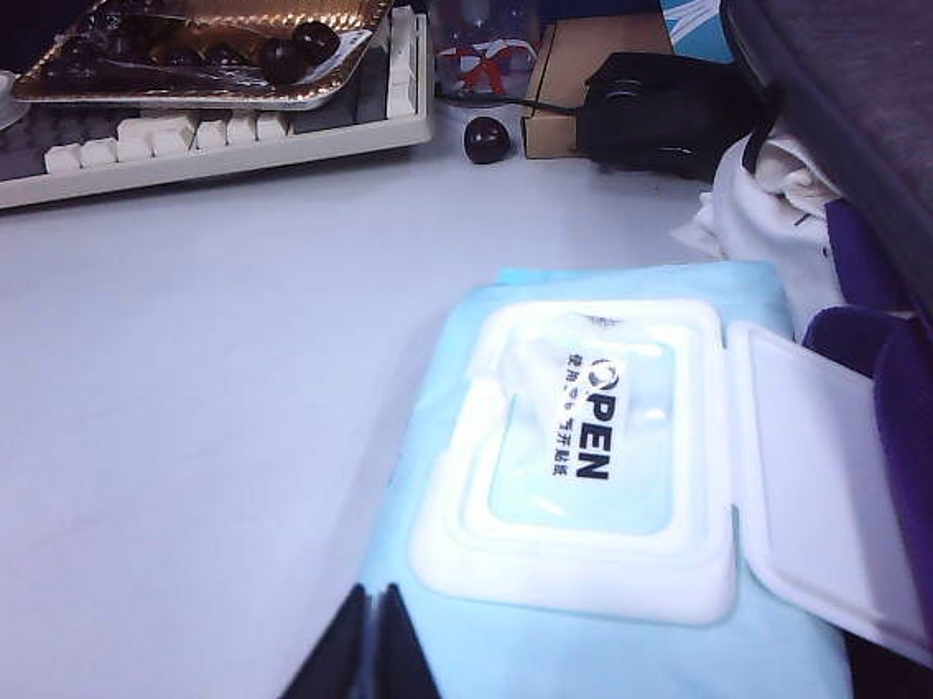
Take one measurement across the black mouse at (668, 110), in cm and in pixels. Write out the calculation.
Real size ≈ 6.4 cm
Edge pixels: (660, 173), (676, 55)
Size in the image = √((676 - 660)² + (173 - 55)²) = 119 px
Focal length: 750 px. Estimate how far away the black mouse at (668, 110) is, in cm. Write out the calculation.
Distance from the camera = focal length · real size / size in the image = 750 · 6.4 / 119 = 40.3 cm
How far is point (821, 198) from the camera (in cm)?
27.2
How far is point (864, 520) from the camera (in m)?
0.192
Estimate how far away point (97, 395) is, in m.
0.340
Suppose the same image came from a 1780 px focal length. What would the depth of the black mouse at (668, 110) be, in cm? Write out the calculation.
Distance from the camera = focal length · real size / size in the image = 1780 · 6.4 / 119 = 95.7 cm
